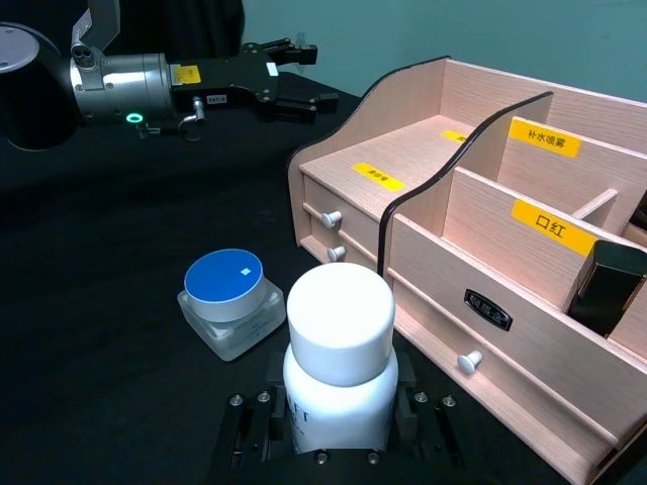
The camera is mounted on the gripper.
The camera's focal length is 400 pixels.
Checking: how far is the surface at <412, 247> from my camera right now?
Around 25.4 cm.
How far away from the viewer does the small green lamp at pixel <133, 117> sit?
Around 34.5 cm.
Guess how far the white plastic bottle at pixel <340, 314> is from the lens.
Around 12.1 cm.
Depth check: which is nearer the camera, the surface at <153, 304> or the surface at <54, 253>?
The surface at <153, 304>.
